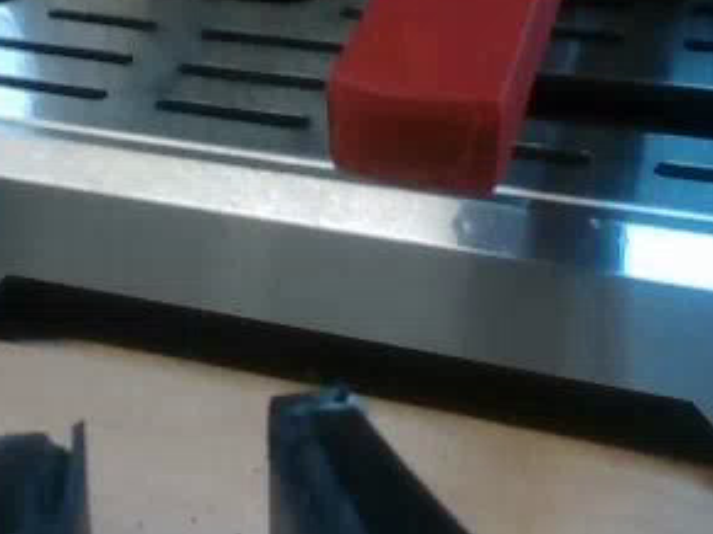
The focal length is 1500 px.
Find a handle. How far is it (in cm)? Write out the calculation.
Location: (431, 79)
Edge pixels: (367, 5), (540, 61)
Apparent size = sqrt((540 - 367)^2 + (61 - 5)^2) = 182 px
Physical size: about 2.2 cm
Distance from the camera = focal length * physical size / apparent size = 1500 * 2.2 / 182 = 18.1 cm
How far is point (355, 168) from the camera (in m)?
0.183
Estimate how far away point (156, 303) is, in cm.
33.8
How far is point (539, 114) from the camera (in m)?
0.332
